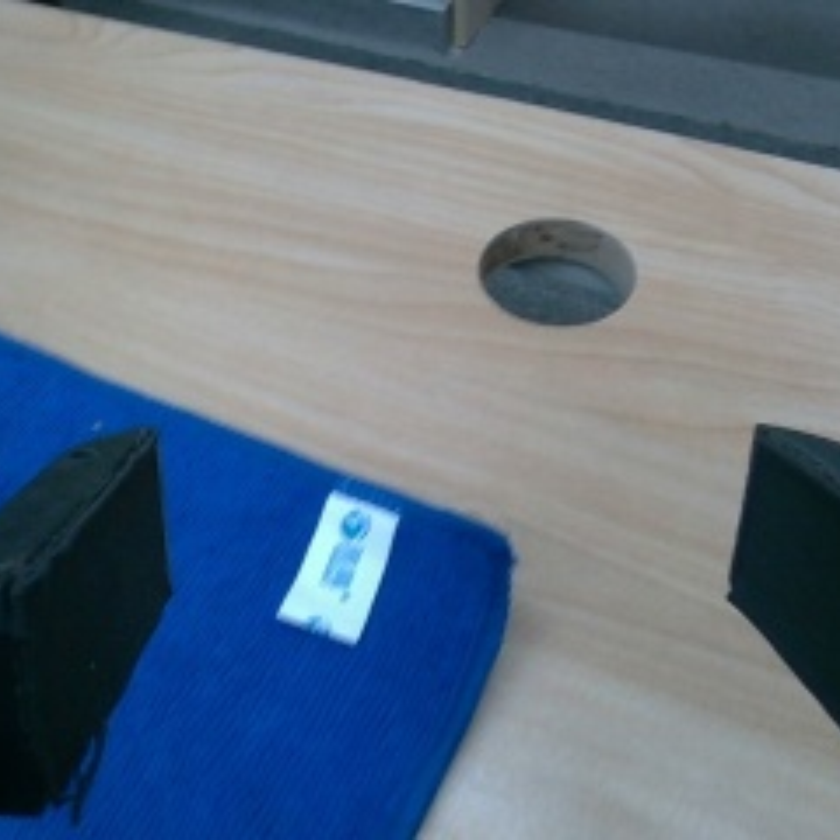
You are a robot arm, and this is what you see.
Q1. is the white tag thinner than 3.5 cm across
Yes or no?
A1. Yes.

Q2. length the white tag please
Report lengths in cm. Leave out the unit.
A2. 3.5

